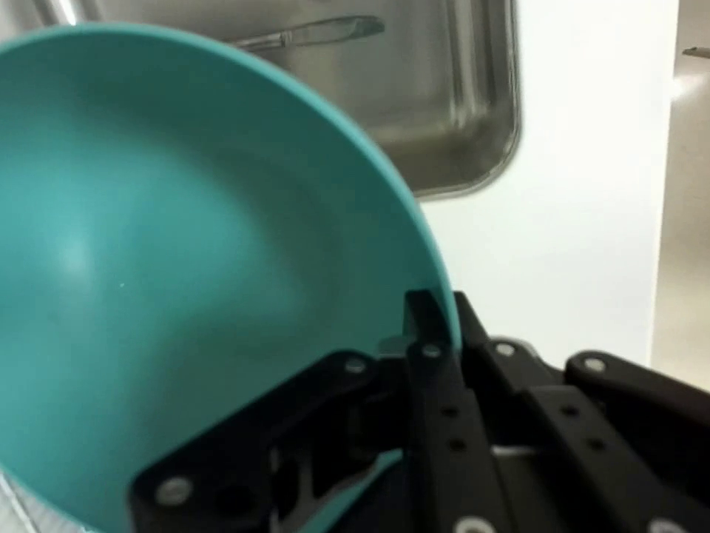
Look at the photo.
The camera depth at the point at (106,106) is 16.8 centimetres.
The camera depth at the point at (321,226) is 19.5 centimetres.
The point at (96,232) lies at roughly 20.5 centimetres from the camera.
The direct distance between the point at (543,255) and the point at (132,422) works out to 35.0 centimetres.
The range from the camera to the point at (132,422) is 21.2 centimetres.
In camera coordinates, the point at (543,255) has a depth of 45.3 centimetres.
